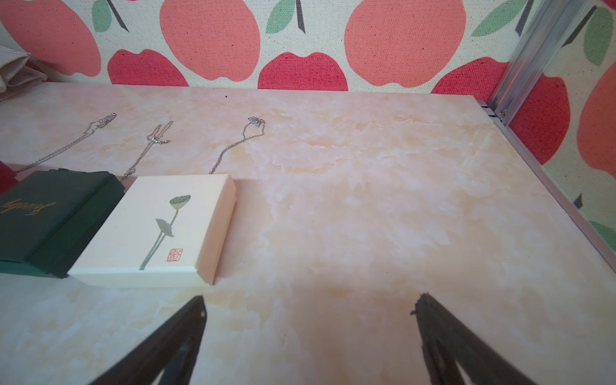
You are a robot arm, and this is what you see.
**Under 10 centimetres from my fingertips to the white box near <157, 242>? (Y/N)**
N

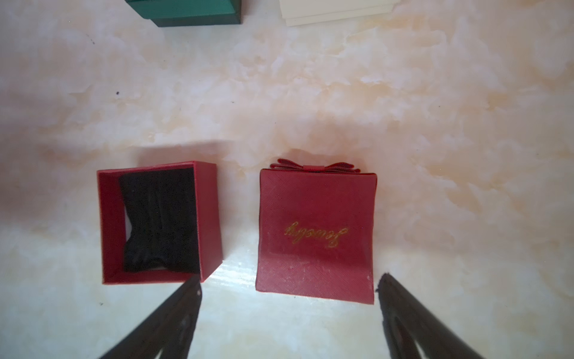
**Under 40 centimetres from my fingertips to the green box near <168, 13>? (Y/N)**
Y

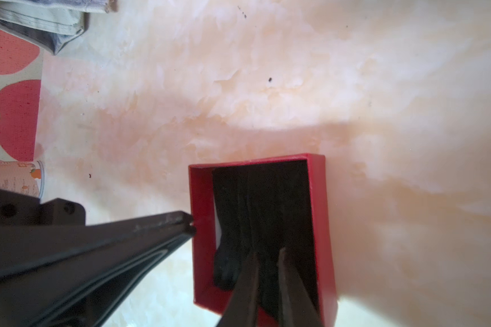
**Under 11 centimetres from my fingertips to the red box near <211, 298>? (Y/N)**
Y

